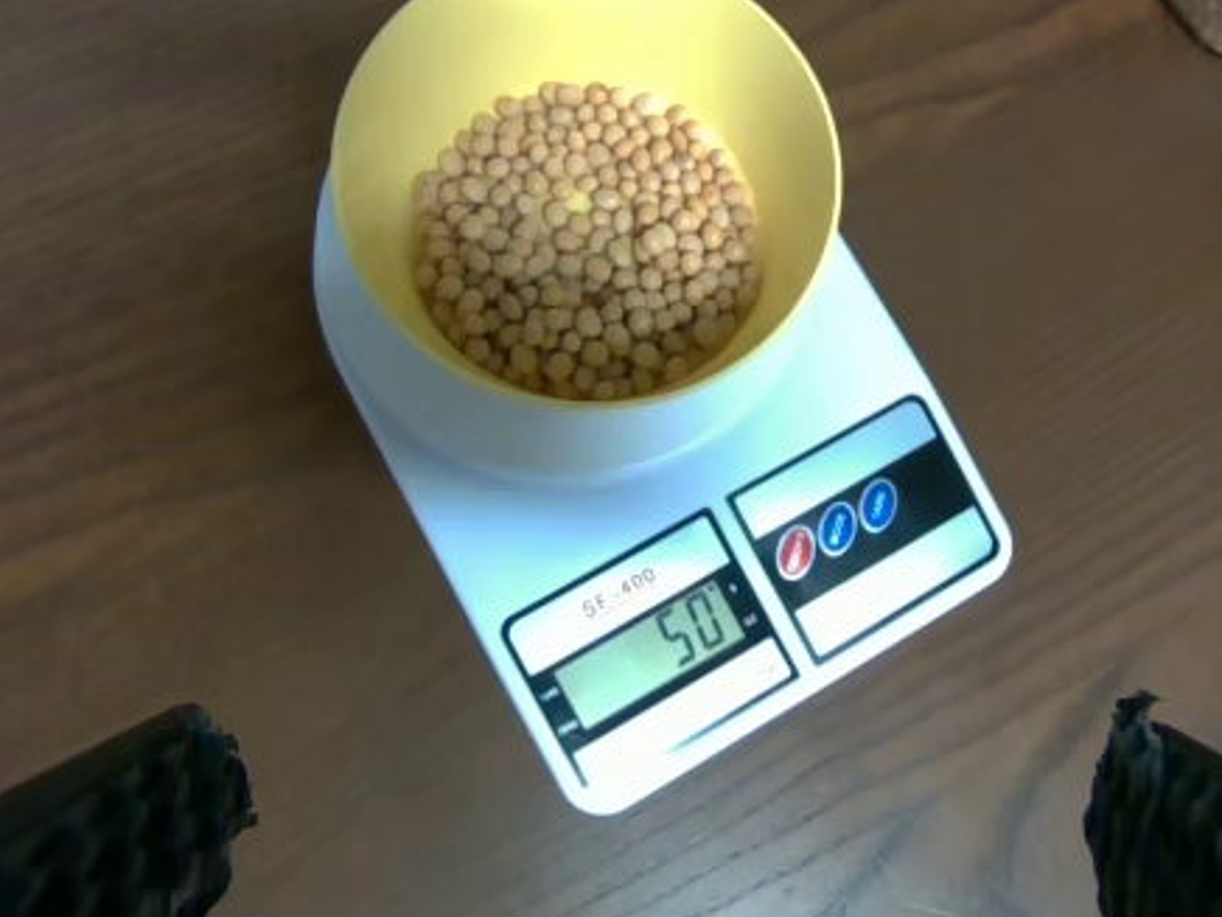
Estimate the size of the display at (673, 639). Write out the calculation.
Actual size ≈ 5.1 cm
Edge pixels: (570, 699), (730, 607)
Size in pixels = √((730 − 570)² + (699 − 607)²) = 185 px
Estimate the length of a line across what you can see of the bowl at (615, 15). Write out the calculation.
Actual size ≈ 11.7 cm
Edge pixels: (334, 130), (831, 232)
Size in pixels = √((831 − 334)² + (232 − 130)²) = 507 px
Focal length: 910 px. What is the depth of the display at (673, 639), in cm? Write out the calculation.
Distance from the camera = focal length × actual size / size in pixels = 910 × 5.1 / 185 = 25.1 cm
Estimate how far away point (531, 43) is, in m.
0.238
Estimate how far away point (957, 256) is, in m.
0.306
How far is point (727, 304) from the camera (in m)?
0.242
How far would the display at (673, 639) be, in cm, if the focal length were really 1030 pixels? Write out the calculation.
Distance from the camera = focal length × actual size / size in pixels = 1030 × 5.1 / 185 = 28.4 cm
